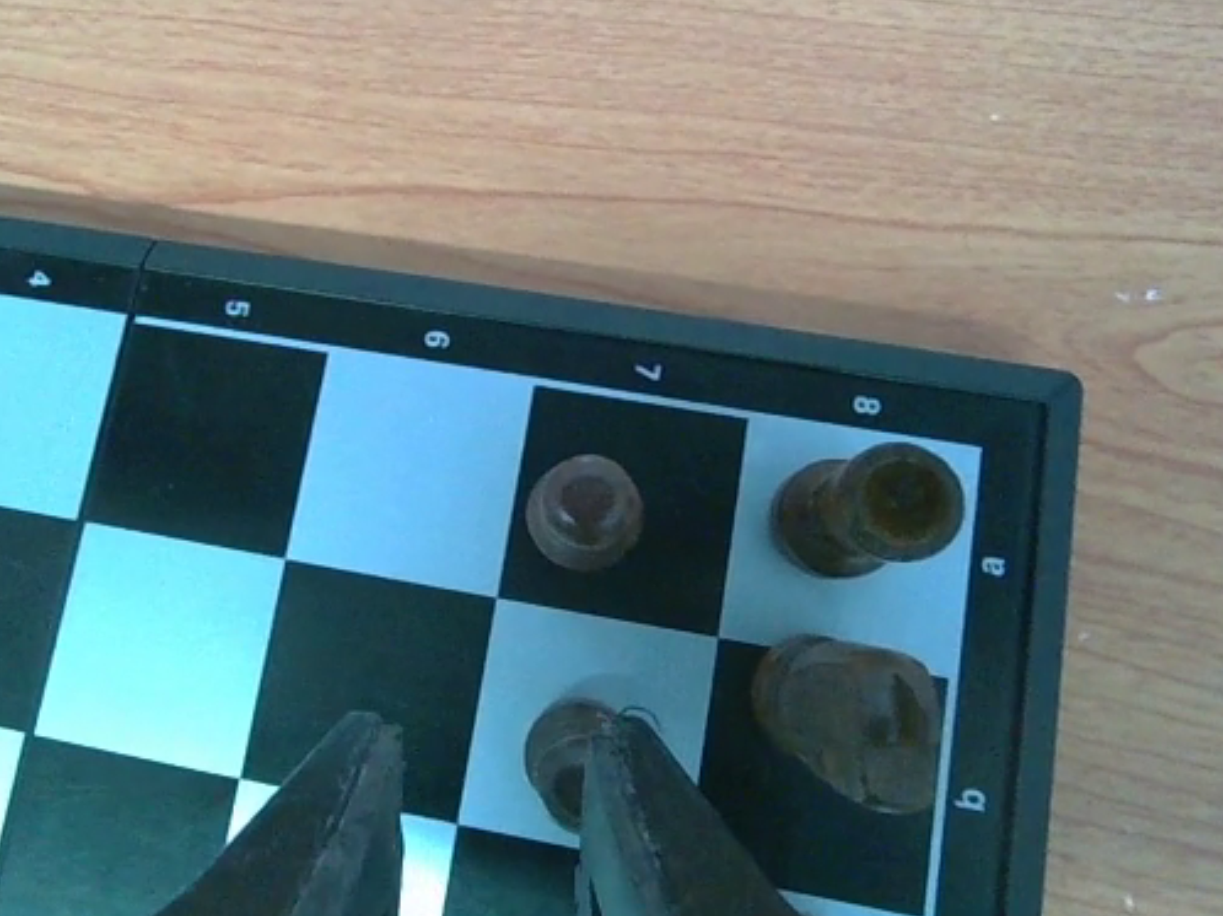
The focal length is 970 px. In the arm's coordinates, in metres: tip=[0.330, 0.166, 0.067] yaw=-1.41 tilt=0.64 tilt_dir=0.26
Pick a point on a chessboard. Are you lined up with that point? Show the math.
Chessboard: pixel (82, 516)
Spot straight below the gripper: (522, 729)
Error right in the picture: about -0.067 m
Error up in the picture: about 0.029 m
Picture right, in the arm's axes = (cos(yaw), sin(yaw)) = (cos(-1.41), sin(-1.41)) = (0.160, -0.987)
Picture up, in the arm's axes = (-sin(yaw), cos(yaw)) = (0.987, 0.160)
Move = error right * picture right + error up * picture up = -0.067 * (0.160, -0.987) + 0.029 * (0.987, 0.160) = (0.018, 0.071) m
Target = tip + move = (0.330, 0.166) + (0.018, 0.071) = (0.348, 0.237) m
Distance to move = sqrt(0.018^2 + 0.071^2) = 0.073 m
Lined up (within 0.02 m)? 0.073 >= 0.02, so no
